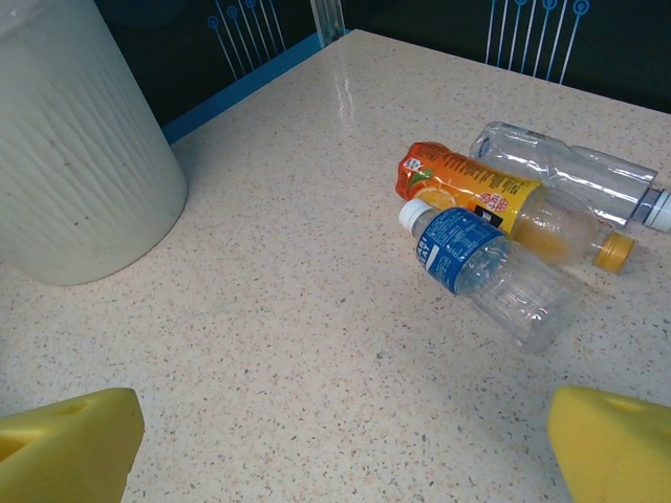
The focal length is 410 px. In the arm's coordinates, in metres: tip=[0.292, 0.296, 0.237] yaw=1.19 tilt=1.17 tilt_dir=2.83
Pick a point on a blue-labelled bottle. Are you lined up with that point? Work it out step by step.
Blue-labelled bottle: pixel (477, 262)
Where the gripper would land if it went straight down: below the image
Error right in the image ≈ 0.077 m
Error up in the image ≈ 0.162 m
Image right, in the arm's axes = (cos(yaw), sin(yaw)) = (cos(1.19), sin(1.19)) = (0.372, 0.928)
Image up, in the arm's axes = (-sin(yaw), cos(yaw)) = (-0.928, 0.372)
Move = error right × image right + error up × image up = 0.077 × (0.372, 0.928) + 0.162 × (-0.928, 0.372) = (-0.122, 0.132) m
Target = tip + move = (0.292, 0.296) + (-0.122, 0.132) = (0.170, 0.428) m
Distance to move = √((-0.122)² + 0.132²) = 0.180 m
Lined up (within 0.02 m)? 0.180 ≥ 0.02, so no
